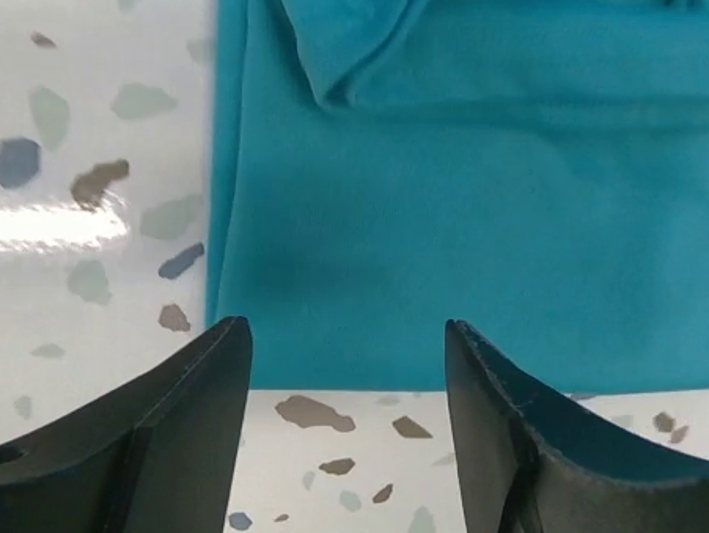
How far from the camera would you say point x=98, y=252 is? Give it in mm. 188
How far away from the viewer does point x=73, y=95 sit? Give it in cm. 17.0
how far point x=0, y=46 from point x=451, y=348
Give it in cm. 14.0
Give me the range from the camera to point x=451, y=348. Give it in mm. 135
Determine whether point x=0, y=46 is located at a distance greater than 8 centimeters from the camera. yep
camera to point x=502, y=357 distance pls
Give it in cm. 11.5
